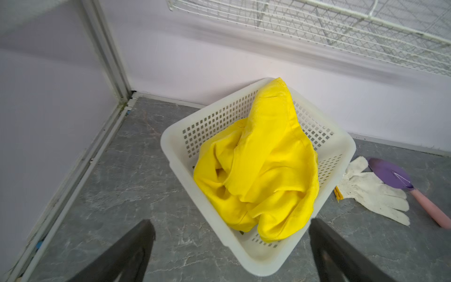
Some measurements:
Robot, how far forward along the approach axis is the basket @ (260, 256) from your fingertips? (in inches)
Roughly 2.6 inches ahead of the tips.
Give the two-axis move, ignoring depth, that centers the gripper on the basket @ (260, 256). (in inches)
Go 1.9 inches to the right and 5.9 inches down.
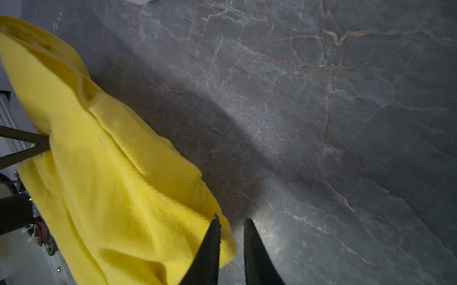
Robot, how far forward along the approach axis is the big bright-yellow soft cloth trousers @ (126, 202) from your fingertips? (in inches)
Roughly 1.3 inches ahead of the tips.
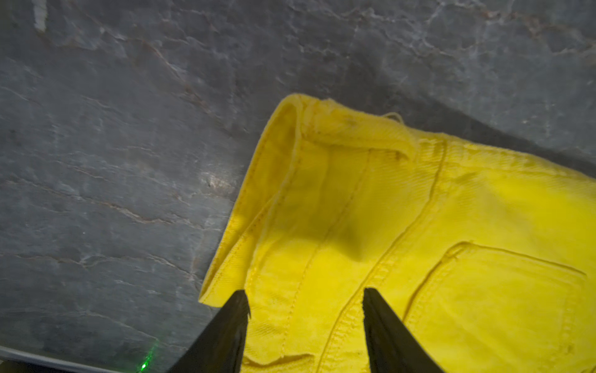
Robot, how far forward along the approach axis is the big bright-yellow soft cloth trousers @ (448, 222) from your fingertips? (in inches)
Roughly 1.3 inches ahead of the tips.
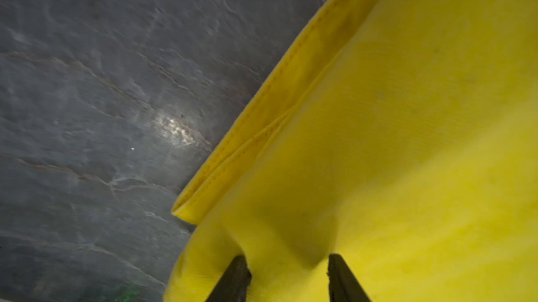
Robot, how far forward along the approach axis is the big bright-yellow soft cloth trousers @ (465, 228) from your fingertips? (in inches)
Roughly 0.6 inches ahead of the tips.
